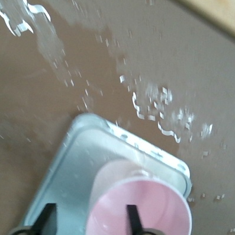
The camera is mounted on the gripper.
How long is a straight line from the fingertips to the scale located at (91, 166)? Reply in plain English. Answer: I'd put it at 7.5 centimetres.
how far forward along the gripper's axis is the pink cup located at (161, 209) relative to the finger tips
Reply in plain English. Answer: 6.2 centimetres ahead.
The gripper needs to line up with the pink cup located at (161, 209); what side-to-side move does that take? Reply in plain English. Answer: It comes to 6.6 centimetres to the right.
